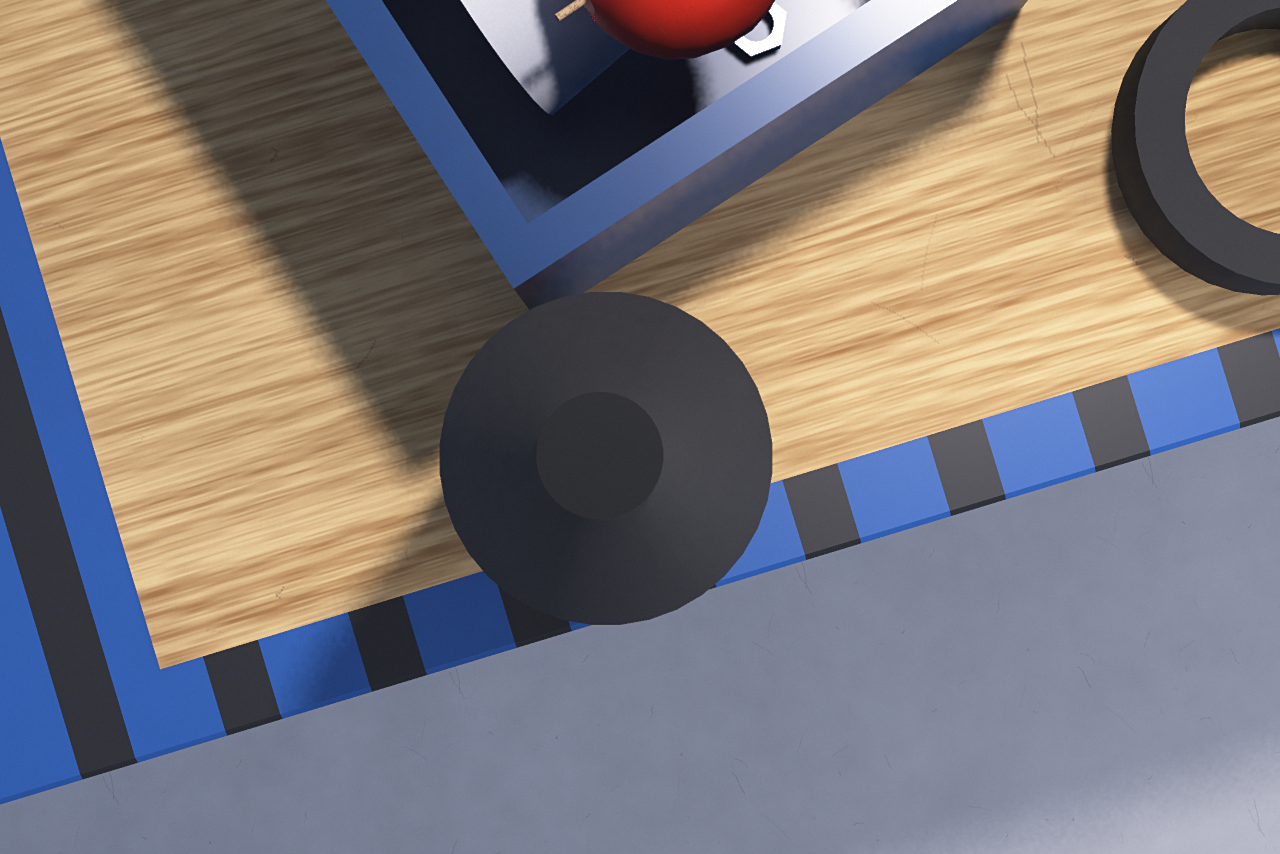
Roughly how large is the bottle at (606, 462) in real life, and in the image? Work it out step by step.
Real size ≈ 8.7 cm
Edge pixels: (606, 292), (606, 624)
Size in the image = 624 − 292 = 332 px
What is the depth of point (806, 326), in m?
0.975
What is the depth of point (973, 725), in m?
1.816
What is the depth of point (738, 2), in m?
0.823
